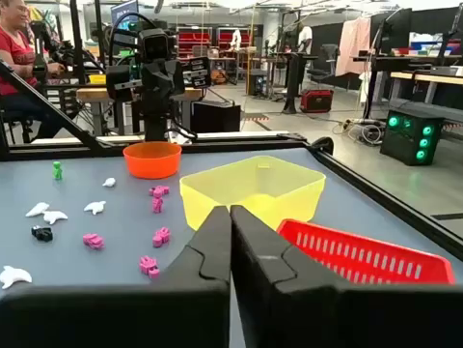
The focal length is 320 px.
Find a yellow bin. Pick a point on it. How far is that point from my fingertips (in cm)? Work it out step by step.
Where the fingertips would meet: at (227, 228), depth ≈ 10.9 cm
Yellow bin: at (261, 183), depth ≈ 51.8 cm
Ahead = object depth - fingertip depth = 51.8 - 10.9 = 40.9 cm
Right of the fingertips ≈ 9.6 cm
Down from the fingertips ≈ -0.5 cm
Straight-line distance = sqrt(ahead^2 + right^2 + down^2) = sqrt(40.9^2 + 9.6^2 + (-0.5)^2) = 42.0 cm
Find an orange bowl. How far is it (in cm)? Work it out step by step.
Location: (142, 160)
Opposite edges: (126, 160), (179, 160)
Size in the image = 179 - 126 = 53 px
True size ≈ 10.2 cm
Distance from the camera = focal length * true size / size in the image = 320 * 10.2 / 53 = 61.6 cm
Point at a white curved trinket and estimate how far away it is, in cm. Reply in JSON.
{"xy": [13, 275], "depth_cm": 34.0}
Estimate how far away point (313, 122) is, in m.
3.62
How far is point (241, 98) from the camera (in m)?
4.12
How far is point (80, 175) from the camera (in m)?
0.63
